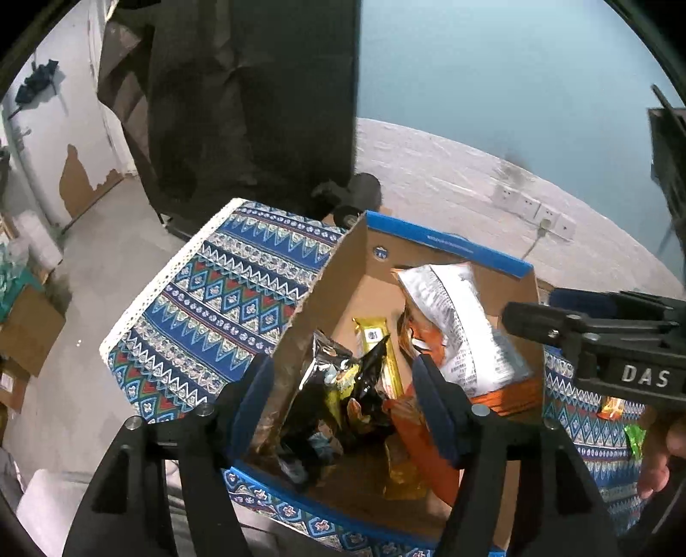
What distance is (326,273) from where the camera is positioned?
0.250 meters

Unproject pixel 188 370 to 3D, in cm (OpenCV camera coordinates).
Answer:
(-19.8, 10.5, 28.9)

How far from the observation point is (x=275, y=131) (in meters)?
0.471

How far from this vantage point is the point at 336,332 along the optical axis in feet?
1.084

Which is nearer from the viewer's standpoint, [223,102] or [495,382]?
[495,382]

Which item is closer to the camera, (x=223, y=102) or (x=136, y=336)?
(x=136, y=336)

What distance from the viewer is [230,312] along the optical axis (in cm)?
35.2

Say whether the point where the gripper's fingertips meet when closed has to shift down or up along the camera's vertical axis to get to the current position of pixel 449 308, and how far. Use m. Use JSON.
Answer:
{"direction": "up", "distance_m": 0.022}

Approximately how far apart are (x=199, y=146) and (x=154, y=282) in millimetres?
300

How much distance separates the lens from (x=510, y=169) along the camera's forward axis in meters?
0.633

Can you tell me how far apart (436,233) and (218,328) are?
1.020ft

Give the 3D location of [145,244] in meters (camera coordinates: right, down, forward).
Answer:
(-0.946, -0.215, 1.003)

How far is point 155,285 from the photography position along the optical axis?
35.2 centimetres

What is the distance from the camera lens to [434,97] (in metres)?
0.588

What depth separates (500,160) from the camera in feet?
2.072

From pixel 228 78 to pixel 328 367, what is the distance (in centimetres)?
47.8

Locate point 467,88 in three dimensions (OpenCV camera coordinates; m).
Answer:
(0.359, -0.568, 0.519)

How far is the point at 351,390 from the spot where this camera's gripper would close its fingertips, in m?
0.093

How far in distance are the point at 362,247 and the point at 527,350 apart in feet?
0.772

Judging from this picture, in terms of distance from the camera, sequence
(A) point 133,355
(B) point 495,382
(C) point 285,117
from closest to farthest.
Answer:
(B) point 495,382 → (A) point 133,355 → (C) point 285,117

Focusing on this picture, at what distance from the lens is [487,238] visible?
84.7 cm

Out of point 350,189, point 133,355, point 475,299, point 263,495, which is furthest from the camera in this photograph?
point 350,189

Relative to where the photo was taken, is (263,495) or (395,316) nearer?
(263,495)

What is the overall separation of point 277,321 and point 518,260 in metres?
0.319

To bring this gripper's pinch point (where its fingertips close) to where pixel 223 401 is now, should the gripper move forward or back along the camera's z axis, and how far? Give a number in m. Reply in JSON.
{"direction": "back", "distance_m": 0.055}

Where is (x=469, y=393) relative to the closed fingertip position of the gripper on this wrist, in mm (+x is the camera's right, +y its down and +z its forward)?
(80, 30, 10)

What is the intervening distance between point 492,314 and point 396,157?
0.668 m
